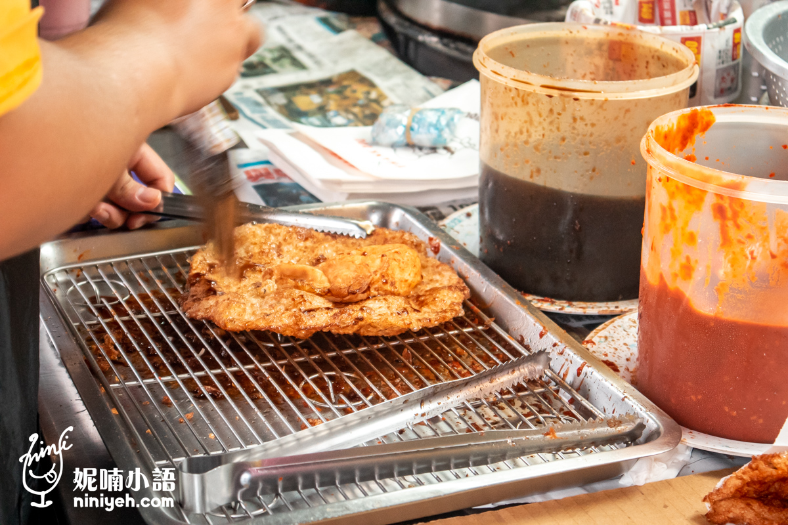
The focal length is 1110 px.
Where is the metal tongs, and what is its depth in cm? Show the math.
Position in the image: (386, 458)
Endpoints: (181, 480), (638, 420)
Apparent size = sqrt((638 - 181)^2 + (480 - 420)^2) = 461 px
True size: about 23.3 cm
Depth = focal length * true size / apparent size = 1110 * 23.3 / 461 = 56.1 cm
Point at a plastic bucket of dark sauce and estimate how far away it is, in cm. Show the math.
Position in the image: (570, 153)
Endpoints: (551, 296), (590, 25)
Apparent size = sqrt((590 - 551)^2 + (296 - 25)^2) = 274 px
True size: about 17.8 cm
Depth = focal length * true size / apparent size = 1110 * 17.8 / 274 = 72.1 cm
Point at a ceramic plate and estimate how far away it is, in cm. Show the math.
Position in the image: (470, 241)
Endpoints: (444, 220), (634, 311)
Apparent size = sqrt((634 - 444)^2 + (311 - 220)^2) = 211 px
True size: about 15.6 cm
Depth = focal length * true size / apparent size = 1110 * 15.6 / 211 = 82.1 cm
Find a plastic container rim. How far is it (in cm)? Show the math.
Position in the image: (583, 85)
Endpoints: (473, 56), (697, 75)
Apparent size = sqrt((697 - 473)^2 + (75 - 56)^2) = 225 px
True size: about 13.9 cm
Depth = focal length * true size / apparent size = 1110 * 13.9 / 225 = 68.6 cm
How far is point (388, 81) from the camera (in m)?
1.139
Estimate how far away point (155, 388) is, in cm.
62.4
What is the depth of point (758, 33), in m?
0.741
